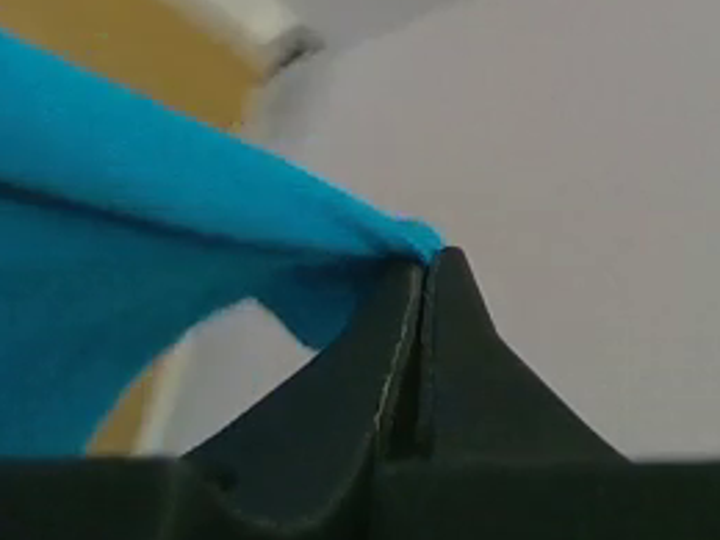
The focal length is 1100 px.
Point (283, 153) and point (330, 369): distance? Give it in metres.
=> 0.564 m
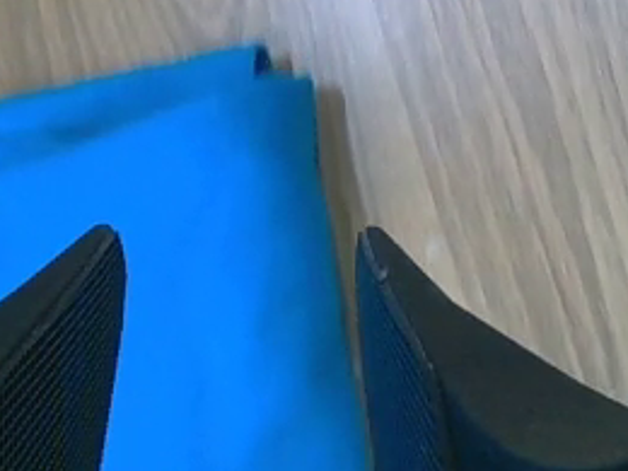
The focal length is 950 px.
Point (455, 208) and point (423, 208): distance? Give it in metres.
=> 0.008 m
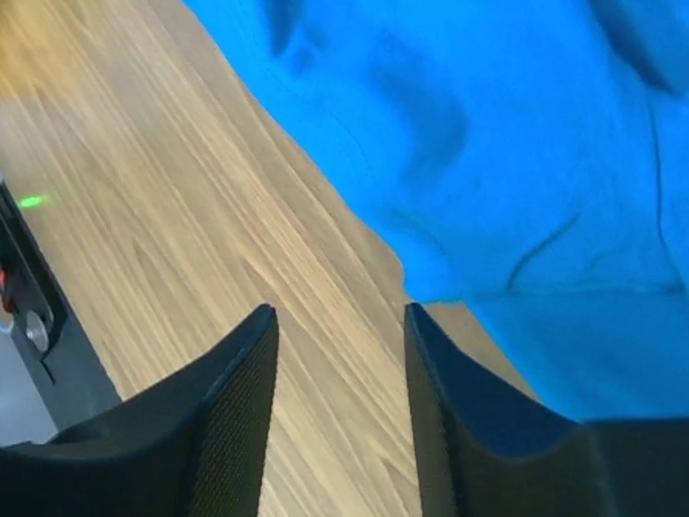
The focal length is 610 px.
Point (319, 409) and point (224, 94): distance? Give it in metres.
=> 0.131 m
